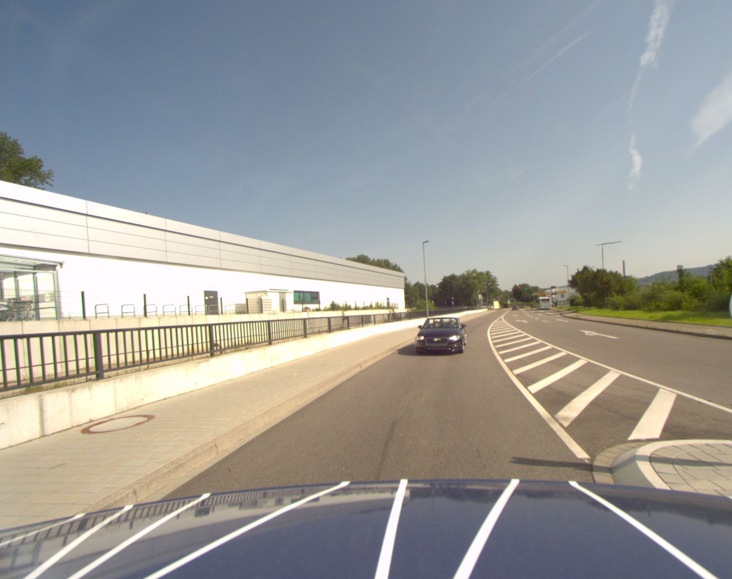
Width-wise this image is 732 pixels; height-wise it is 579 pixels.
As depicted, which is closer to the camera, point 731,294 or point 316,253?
point 731,294

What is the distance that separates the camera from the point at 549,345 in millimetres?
12659

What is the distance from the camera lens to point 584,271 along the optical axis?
55.9 m

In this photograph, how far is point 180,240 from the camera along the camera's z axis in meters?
25.3

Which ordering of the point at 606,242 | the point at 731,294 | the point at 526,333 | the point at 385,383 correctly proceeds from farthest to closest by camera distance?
the point at 606,242
the point at 731,294
the point at 526,333
the point at 385,383

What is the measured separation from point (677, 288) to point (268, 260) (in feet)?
133

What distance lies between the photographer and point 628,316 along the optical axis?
23.7 m

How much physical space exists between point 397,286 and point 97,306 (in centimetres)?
4448

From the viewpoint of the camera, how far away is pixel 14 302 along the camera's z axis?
15.6 metres

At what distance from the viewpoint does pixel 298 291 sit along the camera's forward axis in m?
36.6

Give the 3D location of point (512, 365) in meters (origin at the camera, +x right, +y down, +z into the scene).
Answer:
(4.31, 2.20, 9.00)

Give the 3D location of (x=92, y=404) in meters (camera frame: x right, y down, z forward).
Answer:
(-4.02, 1.74, 5.32)

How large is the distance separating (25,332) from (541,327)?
25.1 meters

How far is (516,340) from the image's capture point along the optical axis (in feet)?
49.7

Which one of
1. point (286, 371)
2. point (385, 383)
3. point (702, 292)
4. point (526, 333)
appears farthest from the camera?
point (702, 292)

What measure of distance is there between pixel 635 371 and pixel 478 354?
15.9ft

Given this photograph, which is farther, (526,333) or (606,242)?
(606,242)

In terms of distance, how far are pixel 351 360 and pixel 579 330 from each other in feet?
47.5

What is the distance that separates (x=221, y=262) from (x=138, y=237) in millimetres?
5935

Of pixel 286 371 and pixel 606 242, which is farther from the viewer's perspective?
pixel 606 242

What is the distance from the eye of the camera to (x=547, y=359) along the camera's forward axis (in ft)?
31.1

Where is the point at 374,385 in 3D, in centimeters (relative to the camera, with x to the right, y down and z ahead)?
(24, 230, 776)

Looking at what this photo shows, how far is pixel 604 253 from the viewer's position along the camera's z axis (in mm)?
48264
